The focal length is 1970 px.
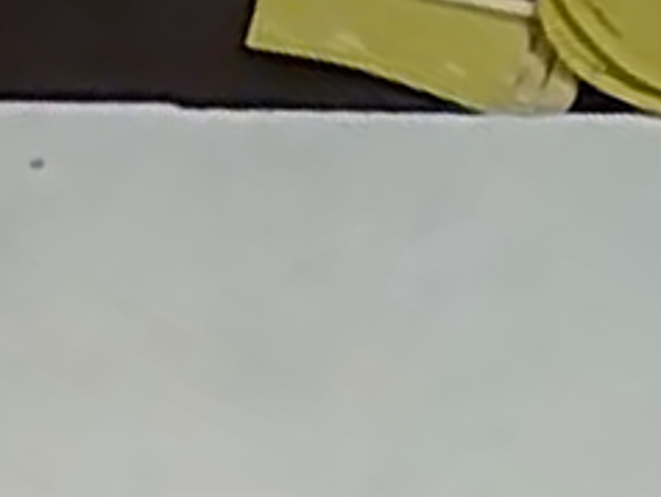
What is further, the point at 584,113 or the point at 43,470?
the point at 584,113

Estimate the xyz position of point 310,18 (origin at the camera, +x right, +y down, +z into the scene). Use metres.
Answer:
(-0.005, -0.060, 0.510)

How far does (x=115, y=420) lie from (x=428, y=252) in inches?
3.37

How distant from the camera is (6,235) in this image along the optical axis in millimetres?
422

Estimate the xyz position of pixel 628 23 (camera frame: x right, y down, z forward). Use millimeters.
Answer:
(76, -57, 494)

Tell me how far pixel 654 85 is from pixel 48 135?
0.147 metres

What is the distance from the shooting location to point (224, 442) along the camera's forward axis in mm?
369

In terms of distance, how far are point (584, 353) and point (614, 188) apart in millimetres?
64

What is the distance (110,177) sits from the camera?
1.440 ft

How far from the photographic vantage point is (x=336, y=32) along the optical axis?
1.647 ft

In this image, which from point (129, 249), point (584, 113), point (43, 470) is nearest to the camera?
point (43, 470)

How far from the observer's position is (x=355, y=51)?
0.498 m

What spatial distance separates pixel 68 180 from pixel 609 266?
0.120 metres

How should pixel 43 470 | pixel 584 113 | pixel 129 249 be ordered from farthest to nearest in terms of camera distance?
pixel 584 113, pixel 129 249, pixel 43 470

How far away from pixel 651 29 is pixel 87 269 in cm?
16.4

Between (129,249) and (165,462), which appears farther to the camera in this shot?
(129,249)

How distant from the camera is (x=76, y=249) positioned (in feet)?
1.375

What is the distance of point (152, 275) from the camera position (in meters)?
0.413

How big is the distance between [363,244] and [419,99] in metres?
0.067

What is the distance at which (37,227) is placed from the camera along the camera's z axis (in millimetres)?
424

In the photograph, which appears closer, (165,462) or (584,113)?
(165,462)

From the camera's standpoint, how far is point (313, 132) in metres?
0.461

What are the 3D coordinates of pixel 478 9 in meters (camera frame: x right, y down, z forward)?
(0.039, -0.062, 0.511)
